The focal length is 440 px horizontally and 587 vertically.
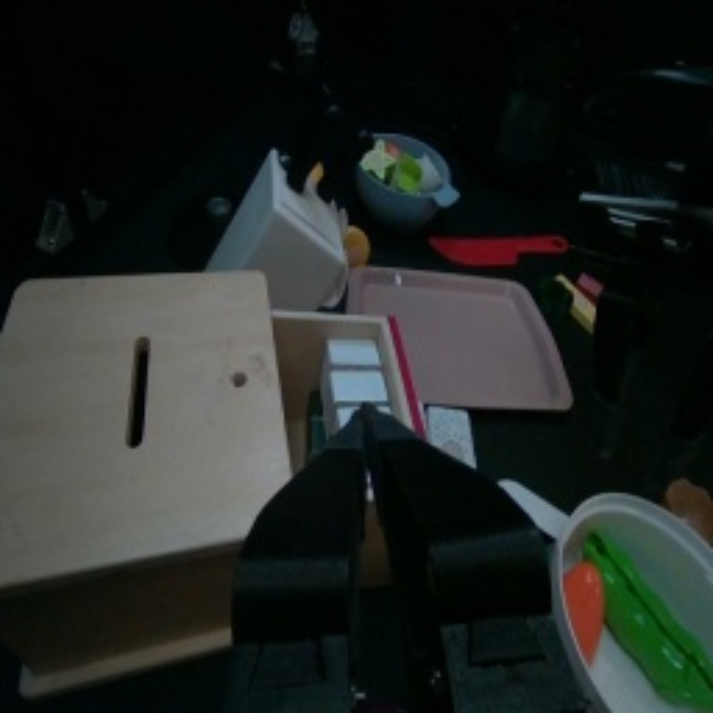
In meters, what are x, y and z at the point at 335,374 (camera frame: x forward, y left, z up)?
(0.292, 0.015, -0.007)

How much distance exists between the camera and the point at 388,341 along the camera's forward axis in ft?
0.986

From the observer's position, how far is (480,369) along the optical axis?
433mm

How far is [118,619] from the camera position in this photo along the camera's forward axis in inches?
8.73

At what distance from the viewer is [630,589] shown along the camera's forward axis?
0.879ft

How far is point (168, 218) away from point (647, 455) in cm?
53.0

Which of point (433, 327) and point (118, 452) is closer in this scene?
point (118, 452)

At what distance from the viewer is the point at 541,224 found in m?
0.611

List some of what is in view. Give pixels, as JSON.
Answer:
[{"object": "wooden box", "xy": [140, 419]}]

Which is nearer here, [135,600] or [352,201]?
[135,600]

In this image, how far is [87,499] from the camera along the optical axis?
194 millimetres

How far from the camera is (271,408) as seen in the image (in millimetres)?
237

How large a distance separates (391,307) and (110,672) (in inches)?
12.98

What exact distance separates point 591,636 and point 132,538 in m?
0.244

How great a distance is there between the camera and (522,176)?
0.638 m

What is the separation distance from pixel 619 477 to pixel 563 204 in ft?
1.230

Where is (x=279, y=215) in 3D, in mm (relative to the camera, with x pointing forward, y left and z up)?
(300, 54, 74)

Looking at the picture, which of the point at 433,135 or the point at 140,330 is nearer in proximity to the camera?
the point at 140,330
